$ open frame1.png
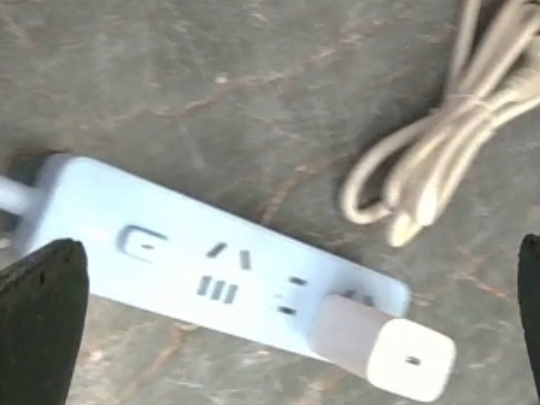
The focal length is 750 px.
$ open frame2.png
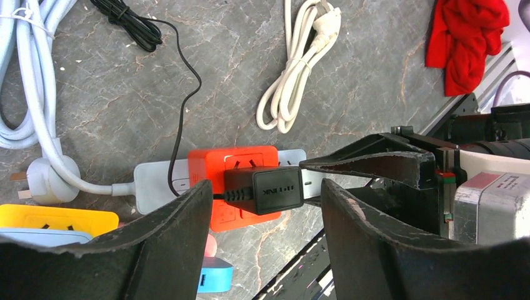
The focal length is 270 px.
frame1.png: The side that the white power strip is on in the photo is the left.
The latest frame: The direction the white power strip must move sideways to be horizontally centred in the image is right.
